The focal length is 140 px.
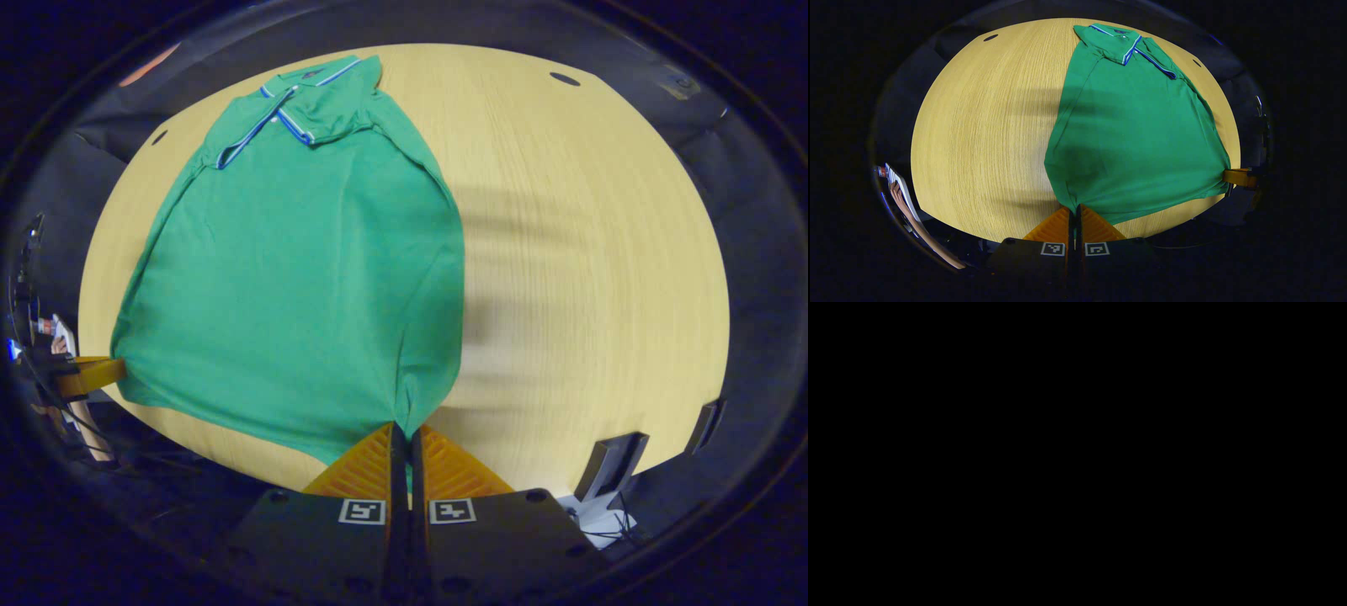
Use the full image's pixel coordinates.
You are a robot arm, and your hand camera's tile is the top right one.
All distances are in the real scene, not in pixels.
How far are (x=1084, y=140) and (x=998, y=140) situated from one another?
0.393 ft

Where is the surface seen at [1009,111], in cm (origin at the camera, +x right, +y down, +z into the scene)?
(-9.9, -7.0, 16.8)

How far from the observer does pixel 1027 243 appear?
0.204ft

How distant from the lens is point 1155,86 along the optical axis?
187 millimetres

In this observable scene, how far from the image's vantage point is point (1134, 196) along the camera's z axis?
0.168 m

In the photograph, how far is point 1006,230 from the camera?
0.163 metres

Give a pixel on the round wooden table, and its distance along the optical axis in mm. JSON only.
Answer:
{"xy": [986, 126], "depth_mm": 165}

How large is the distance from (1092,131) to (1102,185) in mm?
81

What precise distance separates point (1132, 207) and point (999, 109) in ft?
0.843

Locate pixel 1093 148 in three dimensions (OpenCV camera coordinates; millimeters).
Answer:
(21, -8, 173)

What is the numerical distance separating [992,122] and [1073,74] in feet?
0.492

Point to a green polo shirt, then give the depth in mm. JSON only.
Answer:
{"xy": [1133, 133], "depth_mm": 178}

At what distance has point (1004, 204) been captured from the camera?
0.164m

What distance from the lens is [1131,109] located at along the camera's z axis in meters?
0.180

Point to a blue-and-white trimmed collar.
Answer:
(1132, 43)

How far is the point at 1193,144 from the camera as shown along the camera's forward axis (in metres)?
0.184

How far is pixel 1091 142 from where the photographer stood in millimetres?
173
